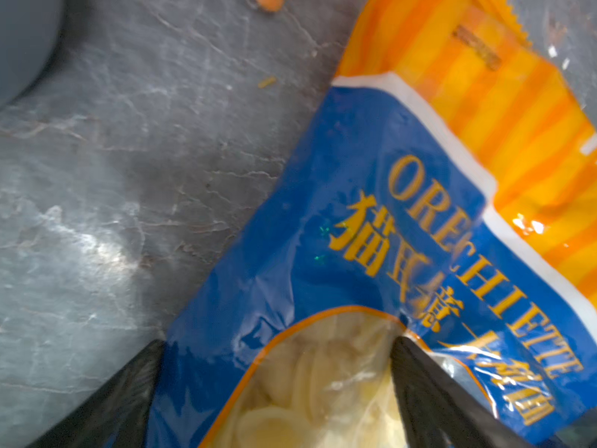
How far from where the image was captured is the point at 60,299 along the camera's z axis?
92mm

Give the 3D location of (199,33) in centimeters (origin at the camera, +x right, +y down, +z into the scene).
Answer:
(-3.5, -6.2, 8.2)

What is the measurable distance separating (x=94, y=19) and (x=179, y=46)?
2.5 centimetres

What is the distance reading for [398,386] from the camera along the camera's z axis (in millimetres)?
91

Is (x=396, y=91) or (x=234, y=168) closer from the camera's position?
(x=396, y=91)

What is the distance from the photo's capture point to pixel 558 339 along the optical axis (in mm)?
99

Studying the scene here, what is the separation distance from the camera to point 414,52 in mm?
66

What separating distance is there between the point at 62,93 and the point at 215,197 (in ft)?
0.19

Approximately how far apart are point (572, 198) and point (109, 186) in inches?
6.06

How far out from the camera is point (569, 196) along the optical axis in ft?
0.28

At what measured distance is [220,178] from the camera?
3.93 inches

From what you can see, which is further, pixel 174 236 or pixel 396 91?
pixel 174 236

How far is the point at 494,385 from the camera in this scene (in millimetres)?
106

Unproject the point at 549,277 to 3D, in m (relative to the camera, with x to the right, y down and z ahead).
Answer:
(0.082, 0.016, 0.089)

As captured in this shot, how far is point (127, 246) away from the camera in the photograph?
95 millimetres

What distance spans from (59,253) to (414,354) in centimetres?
13.0

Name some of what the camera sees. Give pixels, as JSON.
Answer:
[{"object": "orecchiette bag", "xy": [368, 232]}]
